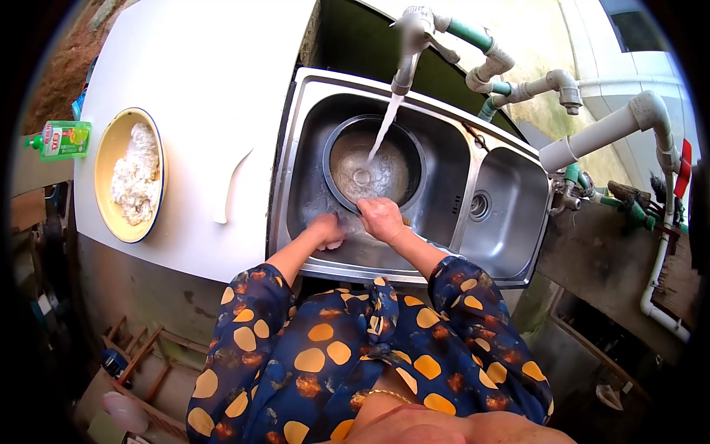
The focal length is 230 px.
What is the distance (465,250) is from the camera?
726 millimetres

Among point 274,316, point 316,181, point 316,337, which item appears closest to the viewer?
point 316,337

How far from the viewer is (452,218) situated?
20.85 inches

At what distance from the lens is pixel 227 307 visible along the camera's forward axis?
264mm

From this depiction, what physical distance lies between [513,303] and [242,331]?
6.562 feet

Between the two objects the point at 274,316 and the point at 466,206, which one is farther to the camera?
the point at 466,206

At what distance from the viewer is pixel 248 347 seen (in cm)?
19.5

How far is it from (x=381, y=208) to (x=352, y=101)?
1.521ft

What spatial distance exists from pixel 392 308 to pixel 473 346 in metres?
0.12

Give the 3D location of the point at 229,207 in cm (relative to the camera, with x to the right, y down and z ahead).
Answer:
(-25.1, -1.8, 38.6)

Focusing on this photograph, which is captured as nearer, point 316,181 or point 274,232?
point 274,232

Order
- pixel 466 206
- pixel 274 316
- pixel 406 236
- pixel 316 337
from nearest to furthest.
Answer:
pixel 316 337 → pixel 274 316 → pixel 406 236 → pixel 466 206

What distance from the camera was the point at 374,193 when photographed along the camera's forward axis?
621 millimetres

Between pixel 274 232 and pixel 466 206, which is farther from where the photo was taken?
pixel 466 206

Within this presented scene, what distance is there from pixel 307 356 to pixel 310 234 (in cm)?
26.8

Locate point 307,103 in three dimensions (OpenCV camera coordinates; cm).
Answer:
(-10.3, -22.3, 40.0)

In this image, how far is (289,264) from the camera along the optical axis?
1.236 feet

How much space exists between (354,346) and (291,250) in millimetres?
219

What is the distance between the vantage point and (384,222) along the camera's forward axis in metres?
0.43

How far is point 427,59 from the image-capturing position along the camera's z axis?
1.753 feet

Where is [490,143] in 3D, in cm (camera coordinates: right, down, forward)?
(32.3, -18.2, 47.7)

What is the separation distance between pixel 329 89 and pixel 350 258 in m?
0.42

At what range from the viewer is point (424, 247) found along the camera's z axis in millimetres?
399
